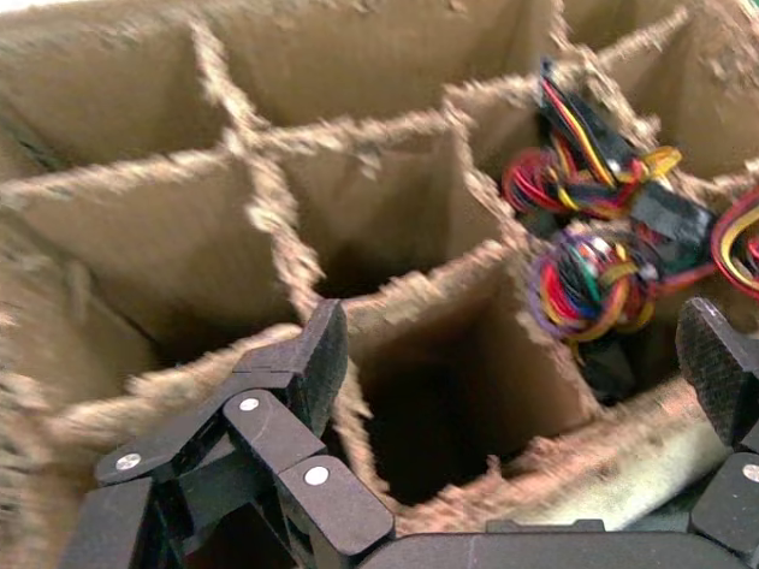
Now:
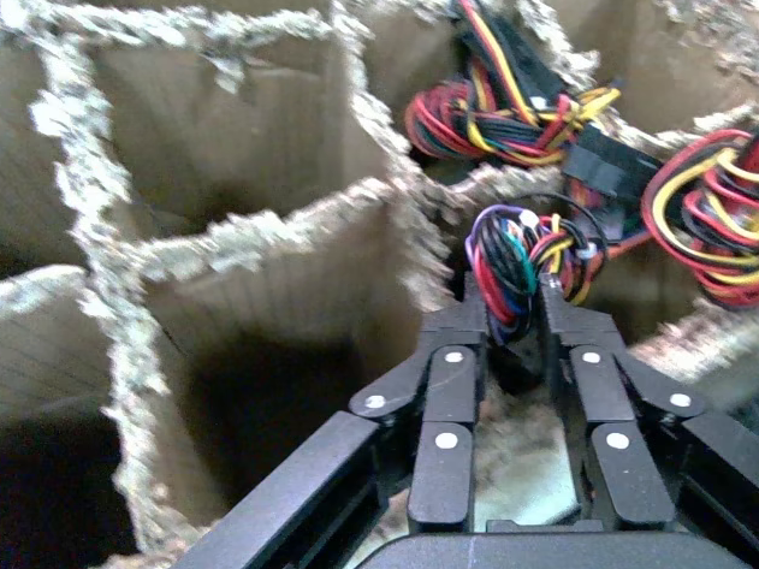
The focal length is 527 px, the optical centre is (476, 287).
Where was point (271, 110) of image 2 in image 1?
[395, 186]
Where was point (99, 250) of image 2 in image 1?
[312, 313]
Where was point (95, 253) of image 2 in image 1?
[311, 315]
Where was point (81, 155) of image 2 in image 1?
[287, 243]
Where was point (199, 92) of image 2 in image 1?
[342, 179]
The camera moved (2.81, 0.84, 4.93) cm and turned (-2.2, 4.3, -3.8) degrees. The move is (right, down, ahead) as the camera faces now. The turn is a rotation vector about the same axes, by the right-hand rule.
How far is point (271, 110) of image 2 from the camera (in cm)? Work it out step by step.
In image 1: (395, 186)
Lens distortion: small
Without the rotation = (395, 186) rotated by (2.2, -4.3, 3.8) degrees = (361, 157)
Shift in x = 361 − 271 = 90 px
Pixels from centre = 361 − 476 = -115 px
Depth = (focal length × move right − pixels from centre × move ahead) / shift = (527 × 2.81 − (-115) × 4.93) / 90 = (1480.87 − (-566.95)) / 90 = 2047.82 / 90 = 22.8 cm
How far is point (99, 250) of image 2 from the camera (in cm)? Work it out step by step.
In image 1: (312, 313)
Lens distortion: small
Without the rotation = (312, 313) rotated by (2.2, -4.3, 3.8) degrees = (267, 281)
Shift in x = 267 − 99 = 168 px
Pixels from centre = 267 − 476 = -209 px
Depth = (focal length × move right − pixels from centre × move ahead) / shift = (527 × 2.81 − (-209) × 4.93) / 168 = (1480.87 − (-1030.37)) / 168 = 2511.24 / 168 = 14.9 cm
